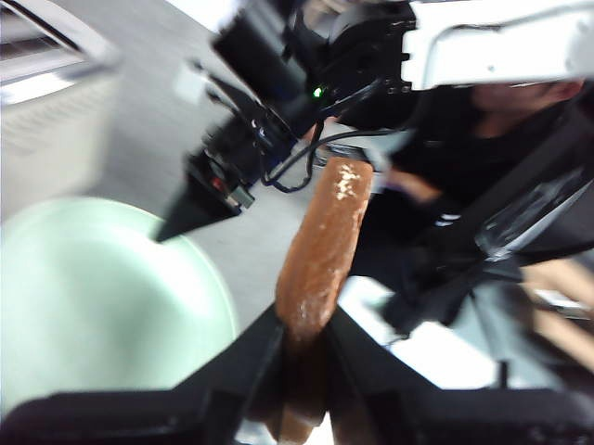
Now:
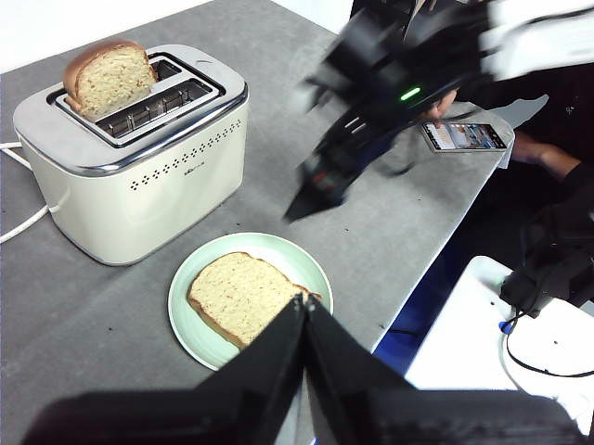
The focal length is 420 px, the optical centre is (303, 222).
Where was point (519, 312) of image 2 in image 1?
[399, 335]
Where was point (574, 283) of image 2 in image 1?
[451, 305]
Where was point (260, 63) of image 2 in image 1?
[130, 47]
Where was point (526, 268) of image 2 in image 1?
[408, 291]
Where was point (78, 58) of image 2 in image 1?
out of view
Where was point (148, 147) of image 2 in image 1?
out of view
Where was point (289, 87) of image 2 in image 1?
[164, 79]
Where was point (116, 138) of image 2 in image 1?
out of view
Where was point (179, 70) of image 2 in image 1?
[24, 22]
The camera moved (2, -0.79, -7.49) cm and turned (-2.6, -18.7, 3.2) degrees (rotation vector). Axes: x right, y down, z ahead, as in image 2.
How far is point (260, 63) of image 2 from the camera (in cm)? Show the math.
Same point in image 1: (130, 47)
Lens distortion: small
Corrected for the turn = (130, 47) rotated by (2.6, 18.7, -3.2) degrees = (265, 45)
Disparity in y = 45 - 63 = -18 px
Pixels from centre = 45 - 222 = -177 px
Depth = (focal length × move down - pixels from centre × move ahead) / disparity = (420 × (-0.79) - (-177) × (-7.49)) / (-18) = (-331.8 - 1325.73) / (-18) = -1657.53 / (-18) = 92.1 cm
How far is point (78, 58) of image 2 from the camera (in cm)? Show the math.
Same point in image 1: out of view, so can't triangulate
Depth ≈ 43.6 cm
